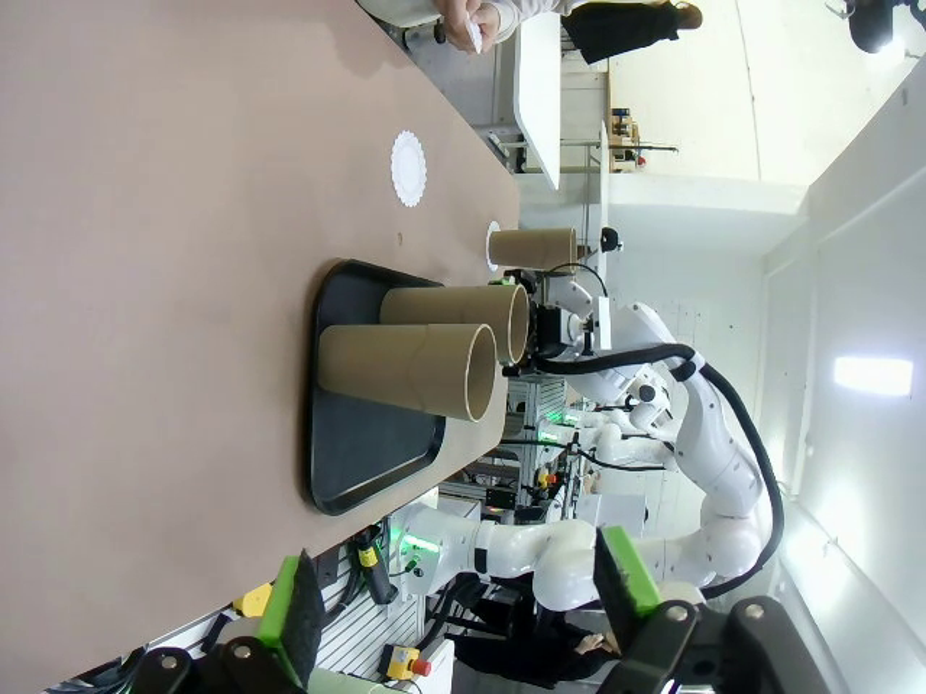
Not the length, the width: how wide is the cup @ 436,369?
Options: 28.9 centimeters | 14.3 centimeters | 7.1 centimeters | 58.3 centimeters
7.1 centimeters

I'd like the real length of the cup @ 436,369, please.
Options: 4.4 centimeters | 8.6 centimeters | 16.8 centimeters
16.8 centimeters

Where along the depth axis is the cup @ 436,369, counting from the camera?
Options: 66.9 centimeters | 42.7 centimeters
42.7 centimeters

